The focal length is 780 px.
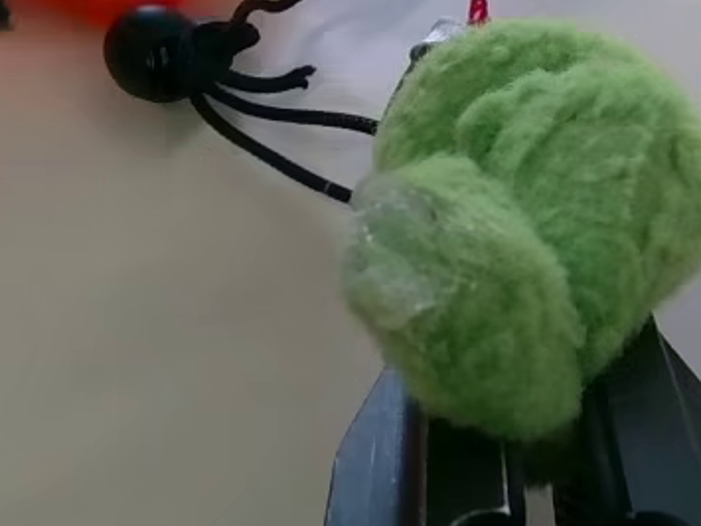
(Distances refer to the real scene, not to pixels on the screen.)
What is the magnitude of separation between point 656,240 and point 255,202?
8.6 cm

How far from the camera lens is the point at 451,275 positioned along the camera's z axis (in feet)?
0.194

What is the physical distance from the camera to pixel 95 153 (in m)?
0.152

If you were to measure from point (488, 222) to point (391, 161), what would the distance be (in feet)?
0.057

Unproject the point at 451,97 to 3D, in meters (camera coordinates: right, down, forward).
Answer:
(0.010, -0.016, 0.075)

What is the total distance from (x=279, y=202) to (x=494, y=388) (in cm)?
8.4

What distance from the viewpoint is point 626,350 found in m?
0.070

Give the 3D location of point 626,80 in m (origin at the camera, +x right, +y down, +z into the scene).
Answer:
(0.025, -0.017, 0.068)

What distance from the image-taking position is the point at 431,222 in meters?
0.062

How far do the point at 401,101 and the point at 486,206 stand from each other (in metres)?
0.020

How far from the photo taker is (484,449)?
6.4 cm

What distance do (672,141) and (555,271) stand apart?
0.055 ft

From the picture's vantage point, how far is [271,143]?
0.148 m

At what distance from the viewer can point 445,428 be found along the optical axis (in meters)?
0.066

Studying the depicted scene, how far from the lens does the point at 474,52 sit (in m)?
0.075

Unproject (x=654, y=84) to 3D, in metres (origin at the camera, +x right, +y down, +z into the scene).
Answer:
(0.028, -0.016, 0.068)

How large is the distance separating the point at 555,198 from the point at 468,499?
26mm

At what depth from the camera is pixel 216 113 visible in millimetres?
155
